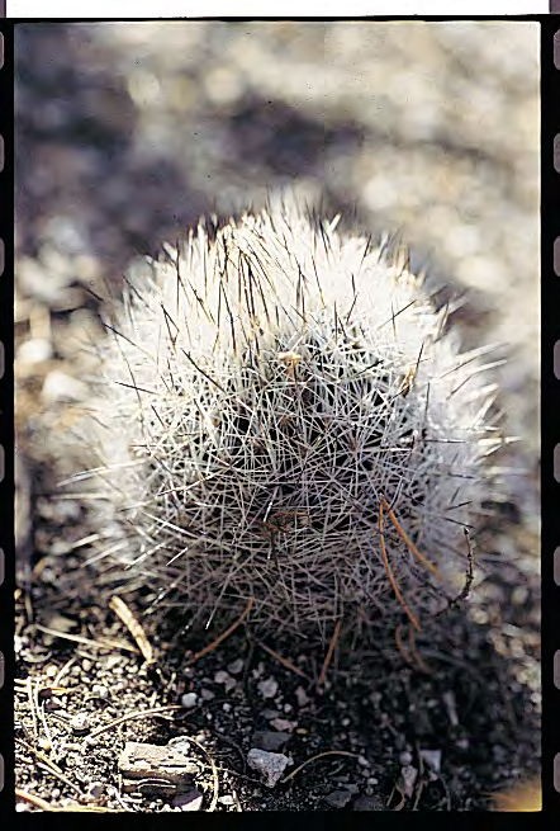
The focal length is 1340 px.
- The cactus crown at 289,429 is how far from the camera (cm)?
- around 21.8cm
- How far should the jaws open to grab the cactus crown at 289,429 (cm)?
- around 7.2cm
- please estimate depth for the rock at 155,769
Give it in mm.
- around 228mm
